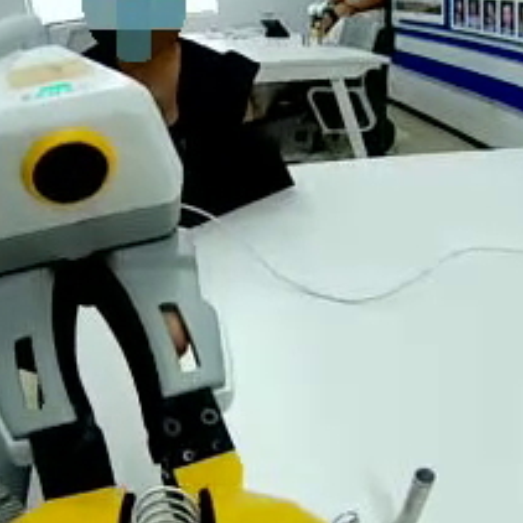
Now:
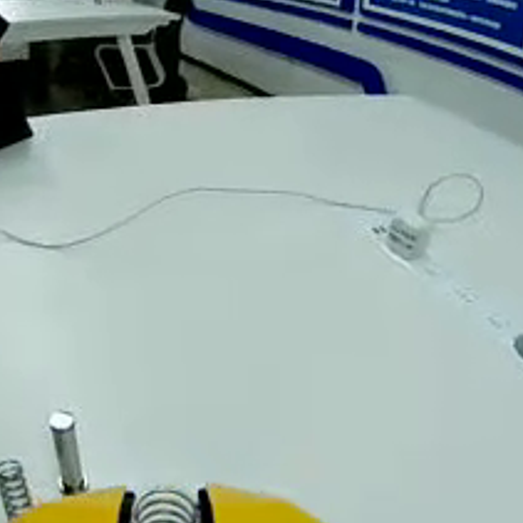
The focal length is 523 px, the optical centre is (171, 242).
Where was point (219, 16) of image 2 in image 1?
[420, 57]
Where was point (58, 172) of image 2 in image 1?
[330, 223]
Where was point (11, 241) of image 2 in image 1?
[308, 295]
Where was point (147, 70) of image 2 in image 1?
[359, 114]
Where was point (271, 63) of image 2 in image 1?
[474, 105]
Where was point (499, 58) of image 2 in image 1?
out of view
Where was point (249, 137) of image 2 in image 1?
[500, 193]
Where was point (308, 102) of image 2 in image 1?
out of view
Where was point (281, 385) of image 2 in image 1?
out of view
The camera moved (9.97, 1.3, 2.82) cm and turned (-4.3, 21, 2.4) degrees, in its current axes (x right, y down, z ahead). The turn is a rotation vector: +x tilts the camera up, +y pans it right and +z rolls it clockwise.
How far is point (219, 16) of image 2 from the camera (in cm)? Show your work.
In image 1: (420, 57)
Lens distortion: too large to triangulate
Depth by eye ≈ 411.9 cm
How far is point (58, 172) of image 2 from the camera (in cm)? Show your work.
In image 1: (330, 223)
Lens distortion: too large to triangulate
Depth by eye ≈ 61.9 cm
